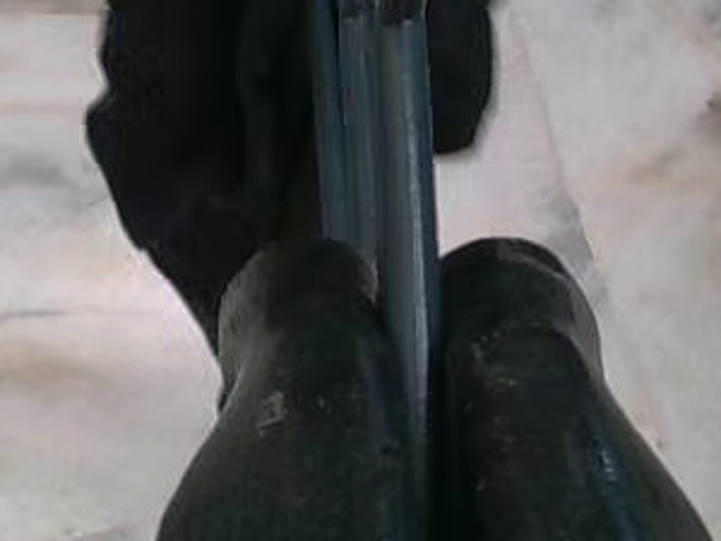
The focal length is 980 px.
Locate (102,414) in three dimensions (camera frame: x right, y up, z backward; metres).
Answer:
(-0.224, -0.125, -0.845)

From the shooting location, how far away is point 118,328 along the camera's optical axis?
0.88 m

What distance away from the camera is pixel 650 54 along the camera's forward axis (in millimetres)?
1062

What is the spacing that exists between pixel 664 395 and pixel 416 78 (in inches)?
34.18

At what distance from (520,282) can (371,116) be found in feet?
0.07

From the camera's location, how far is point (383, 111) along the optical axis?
0.283ft

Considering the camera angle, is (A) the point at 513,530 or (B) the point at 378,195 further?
(B) the point at 378,195

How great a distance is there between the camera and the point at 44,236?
0.91 meters

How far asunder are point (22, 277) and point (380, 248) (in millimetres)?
864

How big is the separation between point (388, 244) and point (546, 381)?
2.0 centimetres

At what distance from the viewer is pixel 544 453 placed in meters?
0.06

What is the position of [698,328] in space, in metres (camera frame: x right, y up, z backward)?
(0.317, -0.054, -0.932)

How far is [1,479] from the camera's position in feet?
2.67

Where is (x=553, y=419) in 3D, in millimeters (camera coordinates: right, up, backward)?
(13, -10, -66)

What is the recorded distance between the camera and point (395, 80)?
0.09 metres

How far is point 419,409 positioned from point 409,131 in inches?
1.04

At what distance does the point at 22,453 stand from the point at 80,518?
0.07 meters

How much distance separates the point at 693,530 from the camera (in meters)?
0.06

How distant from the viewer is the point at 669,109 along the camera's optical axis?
103.4 centimetres
